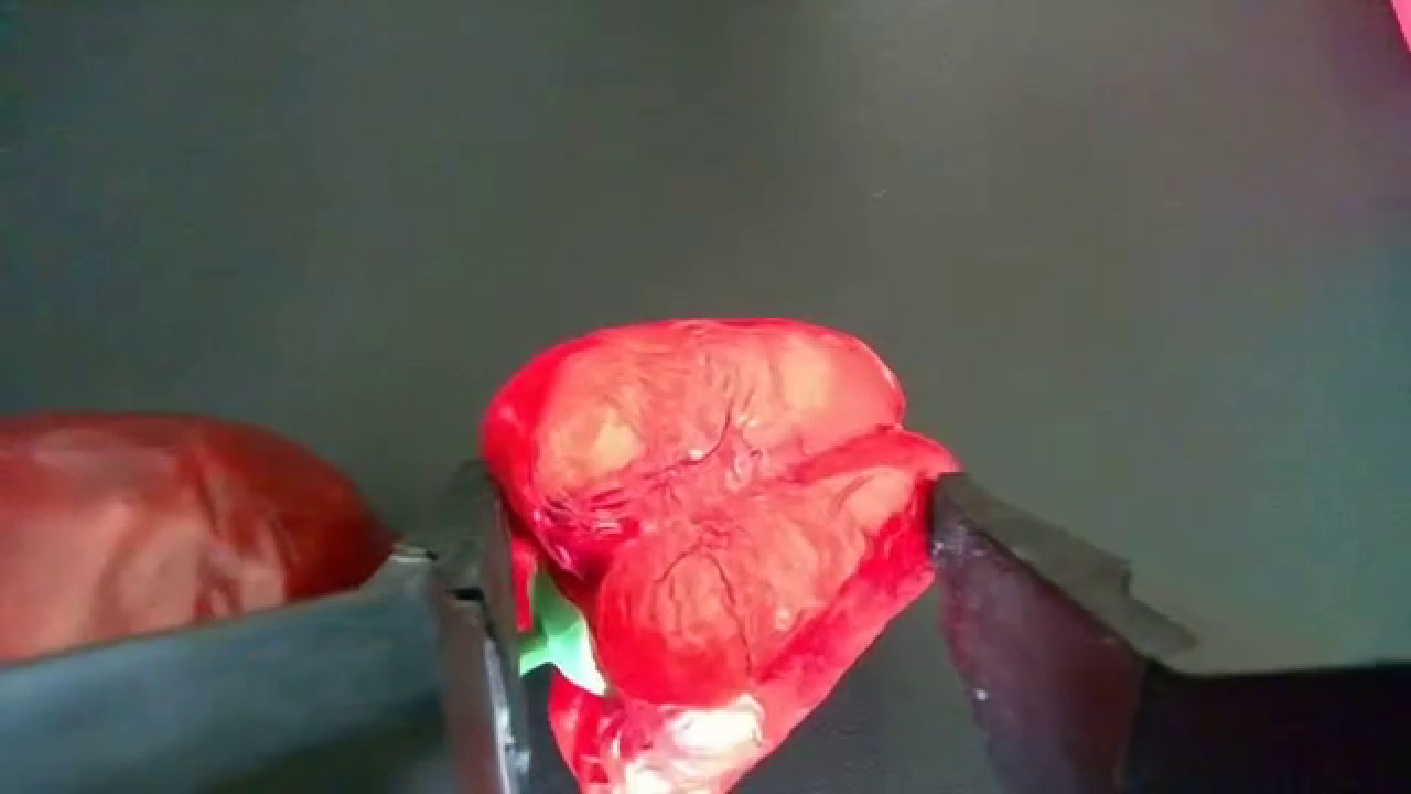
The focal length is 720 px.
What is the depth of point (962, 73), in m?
0.176
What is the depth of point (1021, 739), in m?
0.077
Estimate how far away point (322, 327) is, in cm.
16.1
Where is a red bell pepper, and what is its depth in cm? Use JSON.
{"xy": [713, 470], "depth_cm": 9.6}
